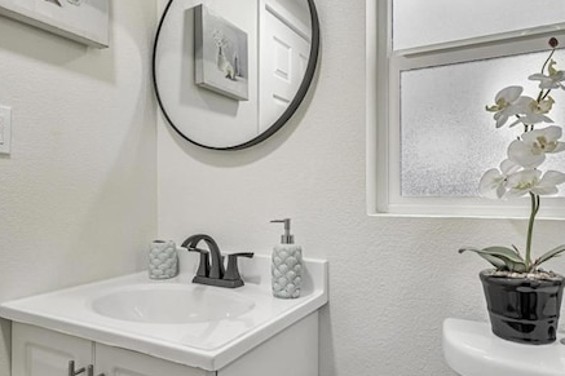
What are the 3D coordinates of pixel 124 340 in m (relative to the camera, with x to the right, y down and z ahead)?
(-0.29, 0.28, 0.75)

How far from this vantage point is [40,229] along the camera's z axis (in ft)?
3.38

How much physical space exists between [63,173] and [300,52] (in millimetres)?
707

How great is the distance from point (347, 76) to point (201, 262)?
660mm

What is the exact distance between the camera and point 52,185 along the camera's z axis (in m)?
1.05

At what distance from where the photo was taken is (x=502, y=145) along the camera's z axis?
37.5 inches

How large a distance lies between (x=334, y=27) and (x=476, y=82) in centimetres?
39

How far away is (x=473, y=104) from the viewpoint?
3.27ft

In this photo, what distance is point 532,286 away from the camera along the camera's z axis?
69 centimetres

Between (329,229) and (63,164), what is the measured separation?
2.35ft

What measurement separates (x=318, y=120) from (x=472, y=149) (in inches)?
15.6

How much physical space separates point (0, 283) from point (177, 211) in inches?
20.1

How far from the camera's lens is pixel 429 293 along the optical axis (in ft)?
3.05

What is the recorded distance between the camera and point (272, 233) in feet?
3.78

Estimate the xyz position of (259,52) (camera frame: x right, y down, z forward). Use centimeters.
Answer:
(-6, -39, 117)

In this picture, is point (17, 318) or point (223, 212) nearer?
point (17, 318)

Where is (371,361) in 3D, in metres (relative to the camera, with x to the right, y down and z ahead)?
(0.22, 0.43, 0.99)

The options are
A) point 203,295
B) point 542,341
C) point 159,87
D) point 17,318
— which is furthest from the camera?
point 159,87

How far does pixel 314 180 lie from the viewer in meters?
1.09

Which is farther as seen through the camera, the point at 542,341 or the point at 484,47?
the point at 484,47

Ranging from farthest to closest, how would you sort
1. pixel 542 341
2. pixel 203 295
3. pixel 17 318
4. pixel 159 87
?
pixel 159 87
pixel 203 295
pixel 17 318
pixel 542 341

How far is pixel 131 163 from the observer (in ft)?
4.19
